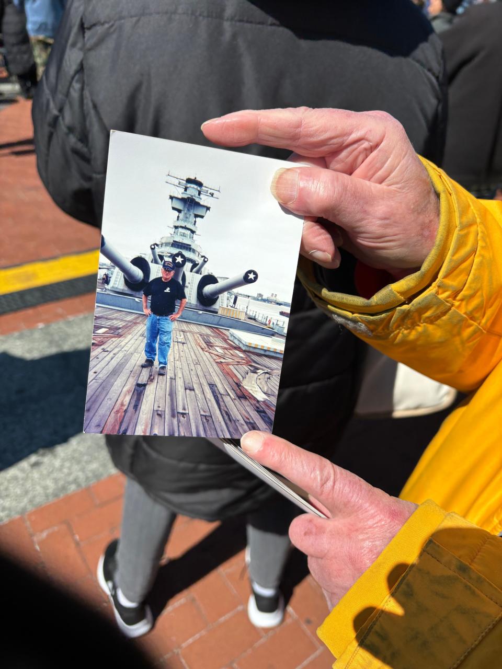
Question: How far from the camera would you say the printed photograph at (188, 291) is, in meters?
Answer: 0.371 m

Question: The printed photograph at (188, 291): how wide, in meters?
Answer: 0.100 m

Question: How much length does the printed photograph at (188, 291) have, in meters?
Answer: 0.150 m

